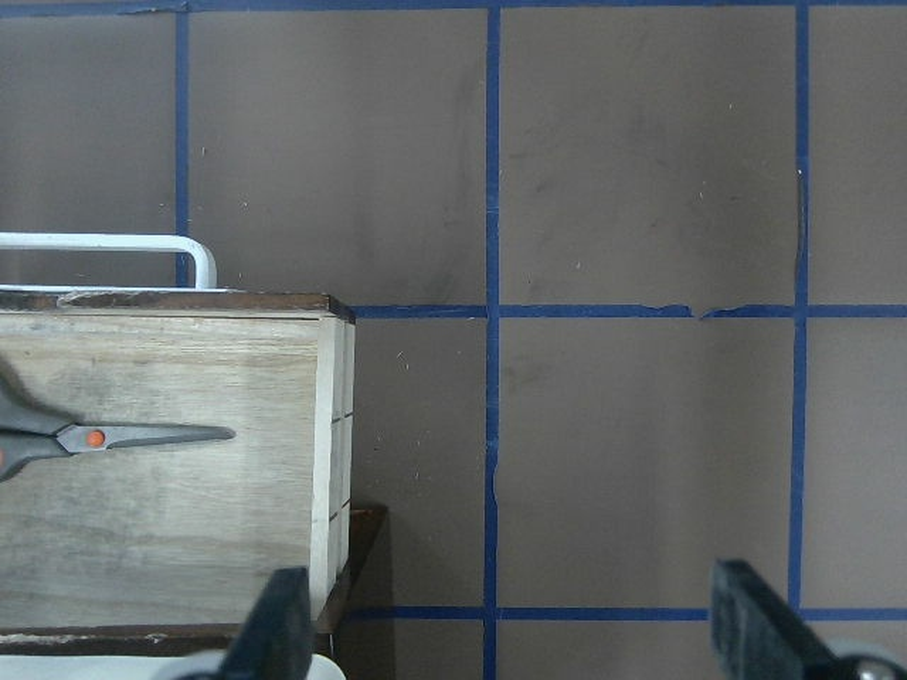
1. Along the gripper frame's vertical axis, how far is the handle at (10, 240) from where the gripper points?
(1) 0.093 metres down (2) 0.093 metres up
(2)
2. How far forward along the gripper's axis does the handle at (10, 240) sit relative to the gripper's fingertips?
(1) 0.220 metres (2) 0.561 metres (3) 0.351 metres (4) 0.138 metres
(1)
